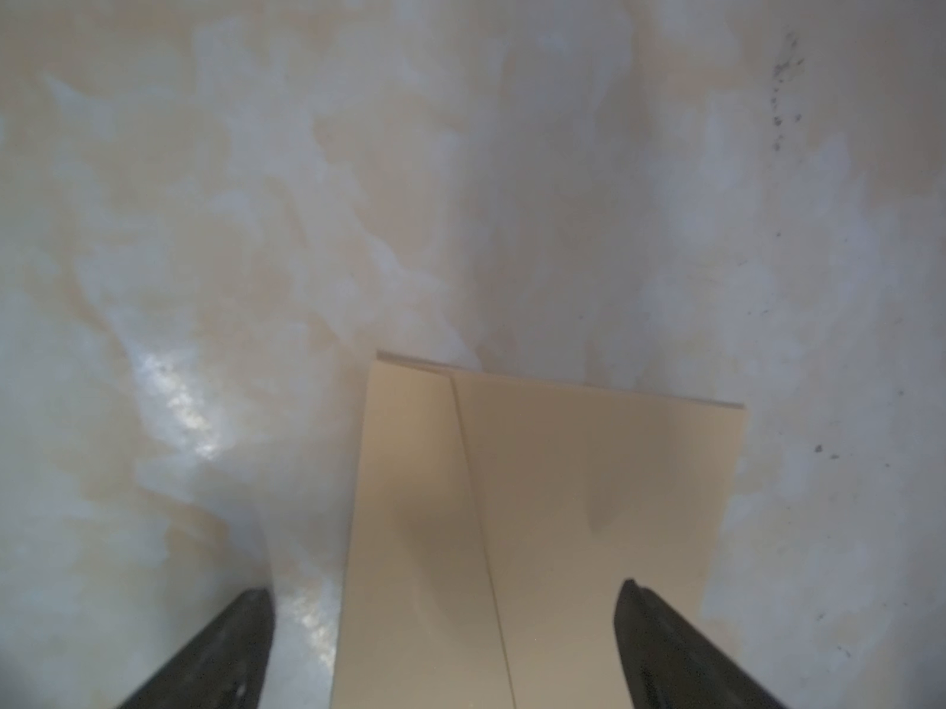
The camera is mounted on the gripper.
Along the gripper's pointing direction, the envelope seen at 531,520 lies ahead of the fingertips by 0.015 m.
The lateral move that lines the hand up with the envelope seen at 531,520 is 0.025 m right.
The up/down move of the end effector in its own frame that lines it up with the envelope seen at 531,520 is 0.009 m up.
